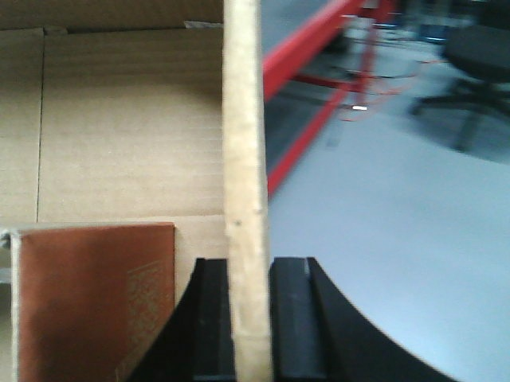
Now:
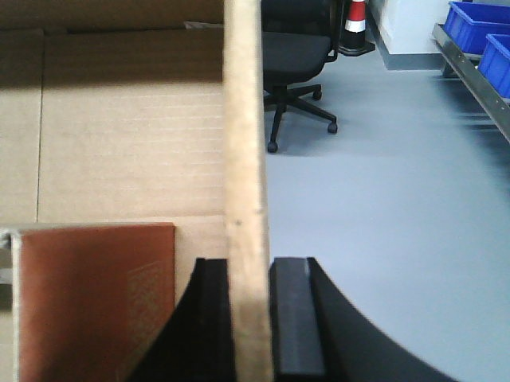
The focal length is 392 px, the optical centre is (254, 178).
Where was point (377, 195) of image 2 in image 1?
[377, 194]
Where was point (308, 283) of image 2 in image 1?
on the gripper
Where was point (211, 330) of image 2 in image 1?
on the gripper
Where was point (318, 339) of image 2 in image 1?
on the gripper
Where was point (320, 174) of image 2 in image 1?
[320, 174]
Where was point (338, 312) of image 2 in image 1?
on the gripper
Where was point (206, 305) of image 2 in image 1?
on the gripper
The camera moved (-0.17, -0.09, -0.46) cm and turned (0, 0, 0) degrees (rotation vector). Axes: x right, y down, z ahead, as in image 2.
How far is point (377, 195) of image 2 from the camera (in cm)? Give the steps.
Match in image 1: (377, 194)
Lens distortion: small
Corrected for the turn = (377, 194) rotated by (0, 0, 0) degrees = (377, 194)
Disparity in y = 194 - 195 = -1 px, too small to triangulate
Depth by eye ≈ 146.9 cm
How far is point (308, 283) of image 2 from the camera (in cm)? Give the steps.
Match in image 1: it moves with the camera, so can't triangulate
Depth by eye ≈ 9.6 cm
